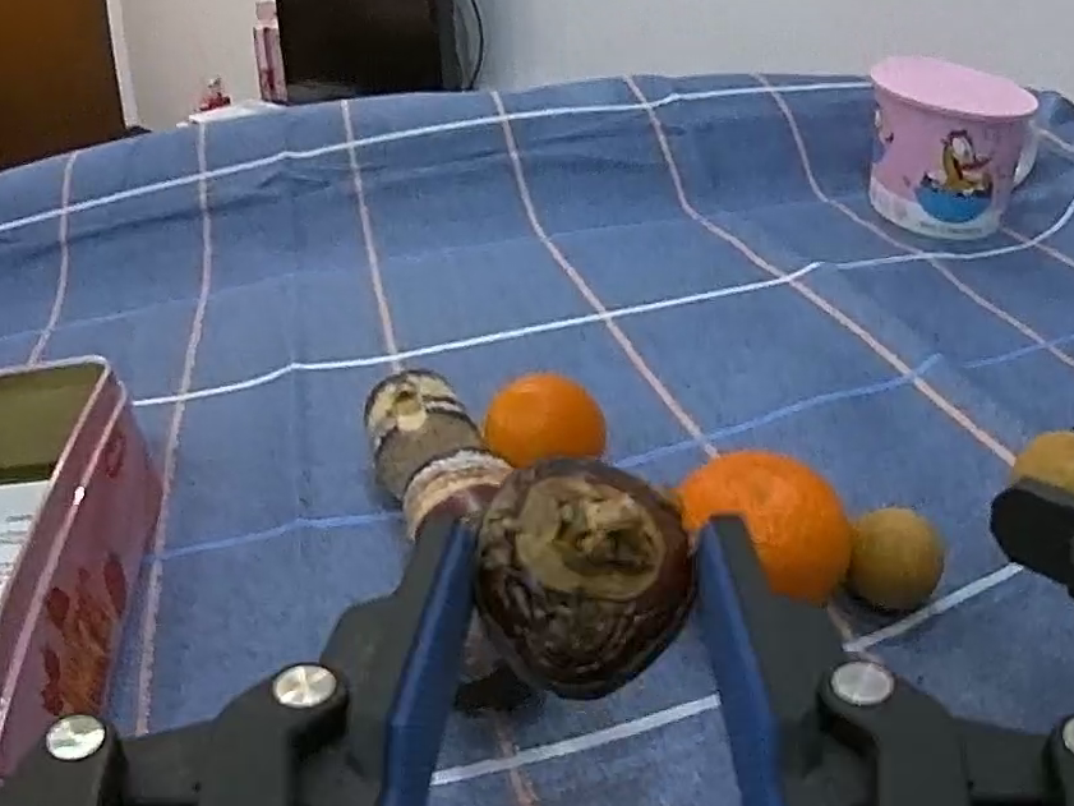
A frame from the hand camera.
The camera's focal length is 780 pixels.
Question: In standard pixel coordinates, does the purple-brown fruit located at (588, 581) have a smaller x-coordinate than the orange located at (800, 529)?
Answer: yes

Question: To slide the orange located at (800, 529) away from the centre of the photo, which side of it should you push on, right or left?
Answer: left

Question: Is it correct to say that the orange located at (800, 529) sits nearer to the camera than the purple-brown fruit located at (588, 581)?
Answer: no

